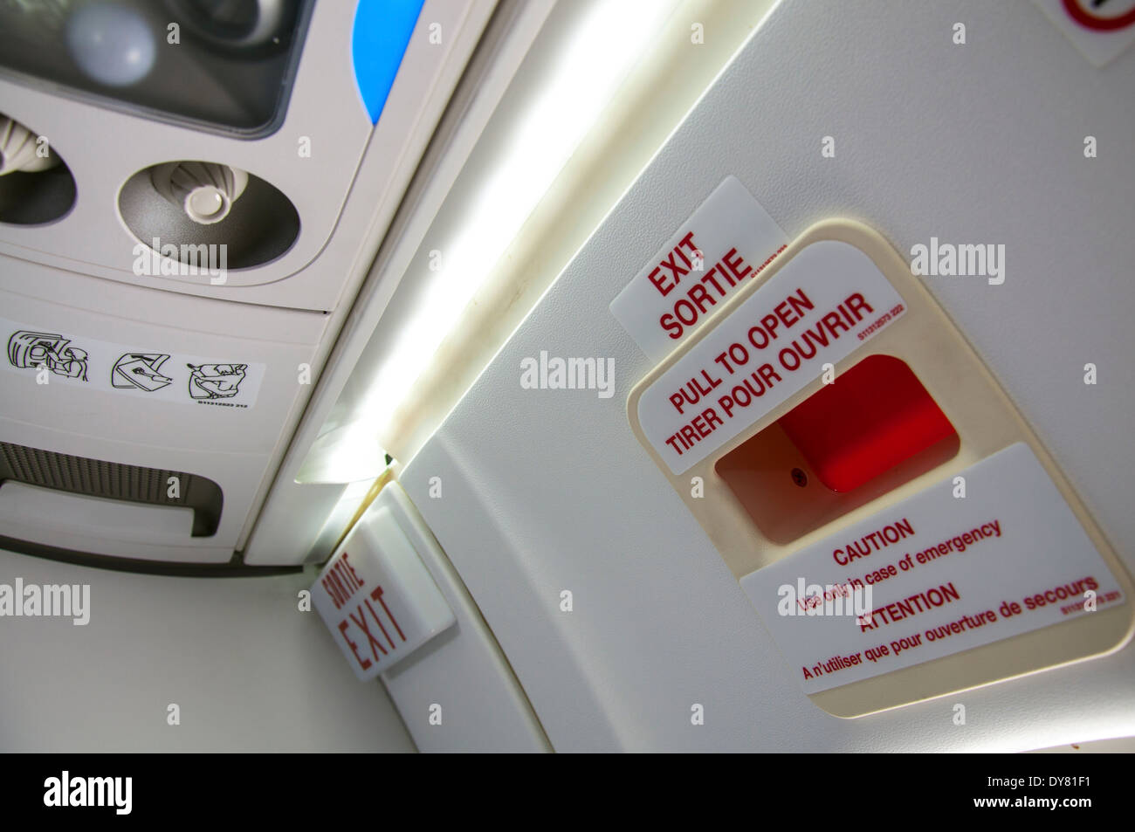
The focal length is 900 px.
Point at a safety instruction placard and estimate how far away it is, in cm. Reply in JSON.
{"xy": [935, 575], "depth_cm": 41.2}
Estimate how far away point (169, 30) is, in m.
0.384
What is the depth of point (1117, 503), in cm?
36.2
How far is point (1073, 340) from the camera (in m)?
0.355
